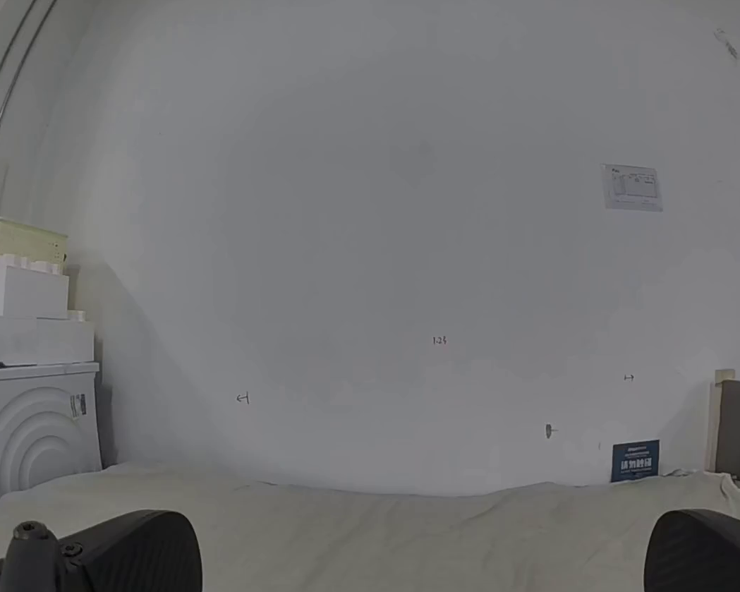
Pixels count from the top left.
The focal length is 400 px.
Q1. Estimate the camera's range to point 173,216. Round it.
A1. 1.4m.

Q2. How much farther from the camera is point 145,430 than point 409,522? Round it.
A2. 0.5m.

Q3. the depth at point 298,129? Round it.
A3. 1.4m.

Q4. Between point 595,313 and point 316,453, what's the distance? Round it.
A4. 1.0m.

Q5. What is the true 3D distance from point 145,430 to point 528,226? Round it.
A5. 1.5m.

